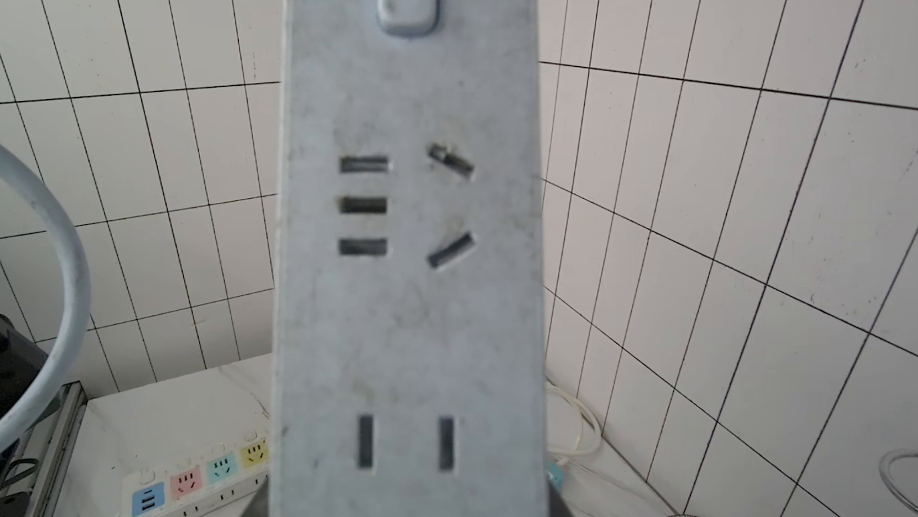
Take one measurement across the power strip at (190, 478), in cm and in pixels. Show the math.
Actual span ≈ 7.5 cm
Edges: (180, 457), (206, 513)
Apparent span = √((206 - 180)² + (513 - 457)²) = 62 px
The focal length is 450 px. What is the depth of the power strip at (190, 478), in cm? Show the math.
Distance from the camera = focal length × actual span / apparent span = 450 × 7.5 / 62 = 54.4 cm
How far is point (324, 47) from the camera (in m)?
0.078
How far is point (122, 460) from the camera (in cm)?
61.4
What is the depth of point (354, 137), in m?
0.076
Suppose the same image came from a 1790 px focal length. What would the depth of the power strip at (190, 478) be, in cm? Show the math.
Distance from the camera = focal length × actual span / apparent span = 1790 × 7.5 / 62 = 216.5 cm
